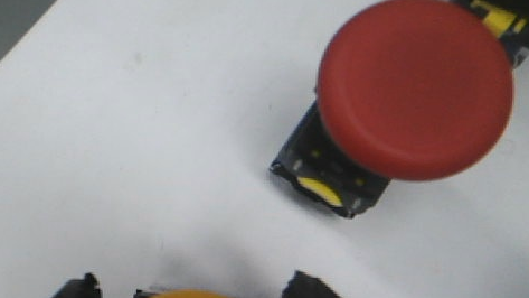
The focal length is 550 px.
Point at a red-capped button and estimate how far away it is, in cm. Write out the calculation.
Pixel: (416, 89)
Edge pixels: (318, 88), (512, 88)
Apparent size = 512 − 318 = 194 px
Physical size ≈ 3.8 cm
Depth = focal length × physical size ÷ apparent size = 550 × 3.8 ÷ 194 = 10.8 cm
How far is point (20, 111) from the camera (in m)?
0.186
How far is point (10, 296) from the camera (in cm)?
17.8
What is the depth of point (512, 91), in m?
0.110
